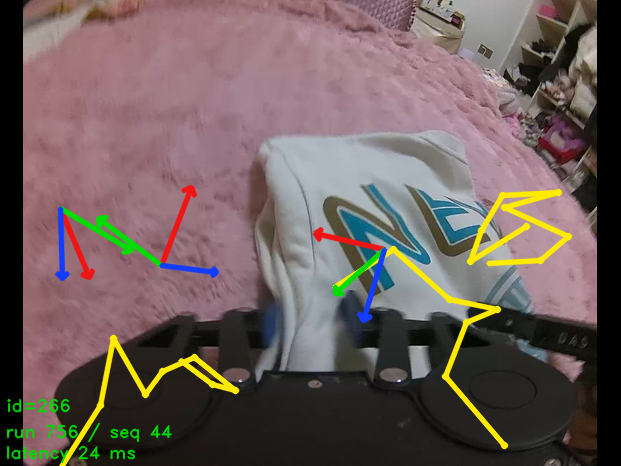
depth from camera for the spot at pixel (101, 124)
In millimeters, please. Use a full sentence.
The picture puts the spot at pixel (101, 124) at a depth of 220 mm.
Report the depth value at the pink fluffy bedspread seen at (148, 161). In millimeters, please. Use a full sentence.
The pink fluffy bedspread seen at (148, 161) appears at a camera distance of 205 mm.
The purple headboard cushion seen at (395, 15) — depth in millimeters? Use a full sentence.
Along the camera's viewing axis, the purple headboard cushion seen at (395, 15) is 1354 mm out.
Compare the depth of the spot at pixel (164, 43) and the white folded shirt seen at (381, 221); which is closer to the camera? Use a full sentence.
Between the spot at pixel (164, 43) and the white folded shirt seen at (381, 221), the one more in the foreground is the white folded shirt seen at (381, 221).
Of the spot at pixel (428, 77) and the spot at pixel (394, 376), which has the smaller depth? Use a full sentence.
Of the spot at pixel (428, 77) and the spot at pixel (394, 376), the camera is closer to the spot at pixel (394, 376).
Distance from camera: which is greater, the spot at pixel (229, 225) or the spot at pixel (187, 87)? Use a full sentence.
Measured from the camera, the farther of the spot at pixel (229, 225) and the spot at pixel (187, 87) is the spot at pixel (187, 87).
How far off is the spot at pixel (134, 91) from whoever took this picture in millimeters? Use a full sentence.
The spot at pixel (134, 91) sits 274 mm from the camera.
